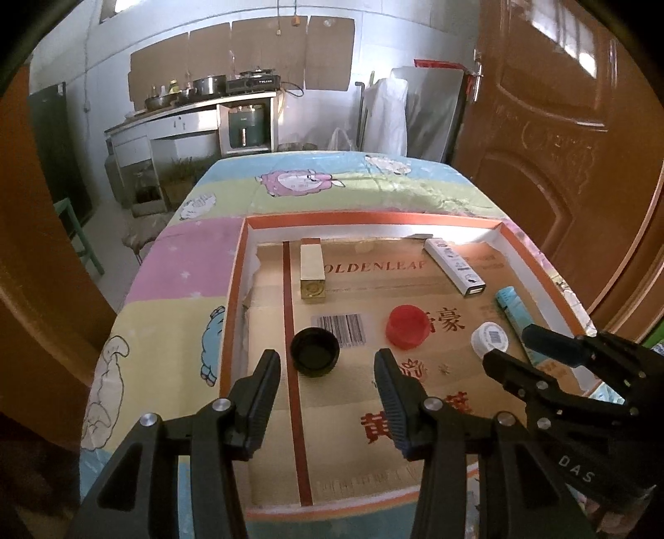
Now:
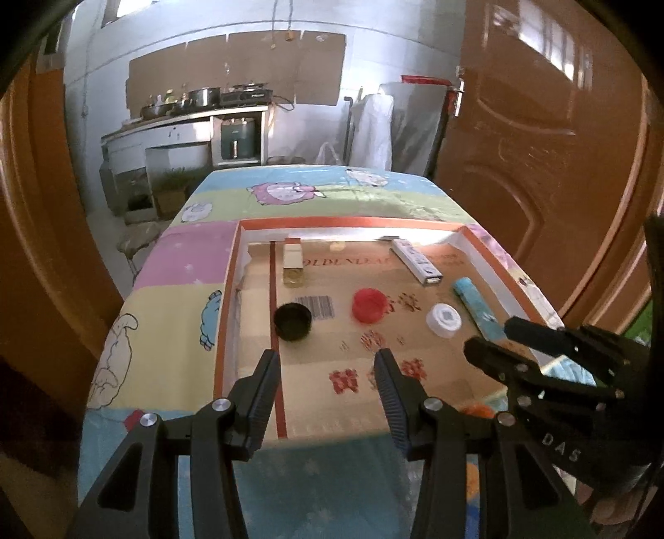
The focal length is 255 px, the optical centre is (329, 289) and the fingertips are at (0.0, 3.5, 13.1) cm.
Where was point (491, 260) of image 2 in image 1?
[530, 262]
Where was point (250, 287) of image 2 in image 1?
[261, 303]
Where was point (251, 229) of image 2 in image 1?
[260, 228]
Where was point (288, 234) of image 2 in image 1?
[304, 233]
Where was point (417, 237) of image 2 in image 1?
[451, 235]
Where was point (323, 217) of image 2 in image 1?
[343, 211]
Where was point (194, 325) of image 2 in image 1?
[194, 352]
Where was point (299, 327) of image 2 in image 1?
[322, 356]
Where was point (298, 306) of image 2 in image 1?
[320, 332]
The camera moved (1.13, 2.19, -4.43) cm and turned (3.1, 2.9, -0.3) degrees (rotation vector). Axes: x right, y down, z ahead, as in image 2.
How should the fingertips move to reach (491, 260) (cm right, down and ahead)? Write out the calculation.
In image 1: (530, 262)
Lens distortion: too large to triangulate
Estimated depth ≈ 27.1 cm
Right of the camera ≈ 20.2 cm
Down from the camera ≈ -3.6 cm
From the fingertips = (right, down, depth) − fingertips = (20.2, -3.6, 27.1) − (0.0, 3.5, 13.1) = (20.2, -7.1, 14.0) cm
Would closing now pinch that exact spot? no
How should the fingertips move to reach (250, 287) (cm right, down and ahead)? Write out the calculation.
In image 1: (261, 303)
Lens distortion: small
With the camera's turn undone = (261, 303) rotated by (-3.1, -2.9, 0.3) degrees = (247, 317)
Parallax in y = 317 − 287 = 30 px
Pixels from centre = 317 − 289 = 28 px
Depth = (focal length × move down − pixels from centre × move ahead) / parallax = (255 × 2.19 − 28 × (-4.43)) / 30 = (558.45 − (-124.04)) / 30 = 682.49 / 30 = 22.7 cm
Right of the camera ≈ -7.2 cm
Down from the camera ≈ -0.2 cm
From the fingertips = (right, down, depth) − fingertips = (-7.2, -0.2, 22.7) − (0.0, 3.5, 13.1) = (-7.2, -3.7, 9.6) cm
Would closing now pinch that exact spot? no
